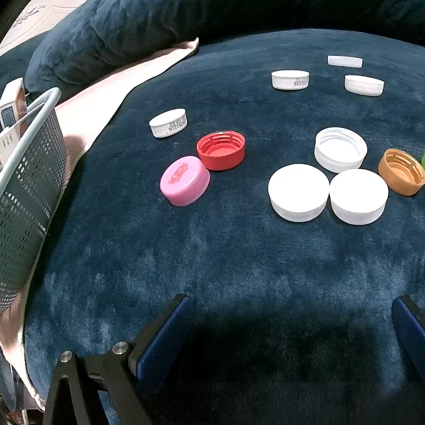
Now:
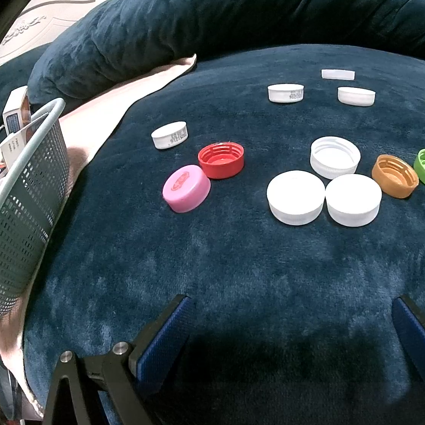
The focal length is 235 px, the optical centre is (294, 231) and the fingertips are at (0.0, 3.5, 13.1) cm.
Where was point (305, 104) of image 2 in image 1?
[310, 91]
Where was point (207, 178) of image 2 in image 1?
[206, 170]
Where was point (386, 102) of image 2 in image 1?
[395, 92]
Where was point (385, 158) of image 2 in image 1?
[393, 152]
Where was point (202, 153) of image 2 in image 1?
[201, 142]
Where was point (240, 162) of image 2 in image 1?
[241, 153]
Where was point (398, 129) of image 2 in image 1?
[407, 122]
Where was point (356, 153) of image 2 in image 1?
[362, 145]
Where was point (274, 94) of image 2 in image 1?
[278, 81]
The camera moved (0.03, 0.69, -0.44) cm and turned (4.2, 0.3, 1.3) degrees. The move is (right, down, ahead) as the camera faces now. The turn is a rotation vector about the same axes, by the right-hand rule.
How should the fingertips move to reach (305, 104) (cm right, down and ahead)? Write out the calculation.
Same point in image 1: (310, 91)
Lens distortion: too large to triangulate
Depth by eye ~ 18.2 cm
Right of the camera ~ 0.9 cm
Down from the camera ~ -11.0 cm
Offset = (right, down, depth) - fingertips = (0.9, -11.0, 18.2) - (0.0, 3.5, 13.1) = (0.9, -14.5, 5.1) cm
Between the fingers? no
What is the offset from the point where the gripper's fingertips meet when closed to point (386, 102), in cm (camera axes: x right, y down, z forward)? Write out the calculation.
Same point in image 1: (395, 92)
Lens distortion: too large to triangulate
Depth by eye ~ 19.6 cm
Right of the camera ~ 9.2 cm
Down from the camera ~ -12.8 cm
Offset = (right, down, depth) - fingertips = (9.2, -12.8, 19.6) - (0.0, 3.5, 13.1) = (9.2, -16.3, 6.5) cm
Between the fingers? no
